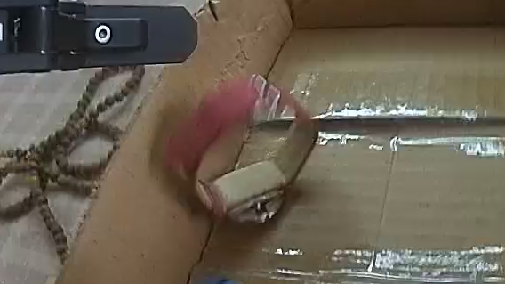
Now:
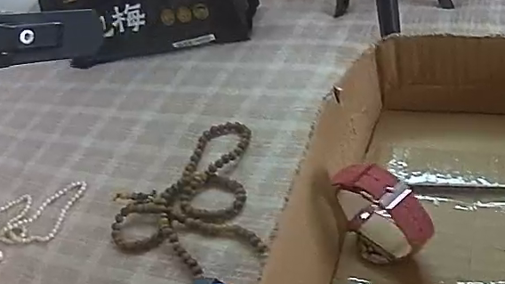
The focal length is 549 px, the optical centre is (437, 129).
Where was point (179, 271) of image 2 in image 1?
[44, 239]
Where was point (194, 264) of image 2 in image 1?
[58, 231]
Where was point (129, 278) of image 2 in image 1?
[0, 250]
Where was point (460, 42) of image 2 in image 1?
out of view
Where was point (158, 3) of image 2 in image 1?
out of view
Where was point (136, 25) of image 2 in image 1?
out of view
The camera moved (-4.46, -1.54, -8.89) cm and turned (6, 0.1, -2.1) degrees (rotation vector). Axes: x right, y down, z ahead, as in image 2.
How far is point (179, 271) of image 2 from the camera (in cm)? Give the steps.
Same point in image 1: (44, 239)
Lens distortion: too large to triangulate
Estimated depth ≈ 31.1 cm
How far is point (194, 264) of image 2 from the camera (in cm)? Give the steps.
Same point in image 1: (58, 231)
Lens distortion: too large to triangulate
Estimated depth ≈ 30.9 cm
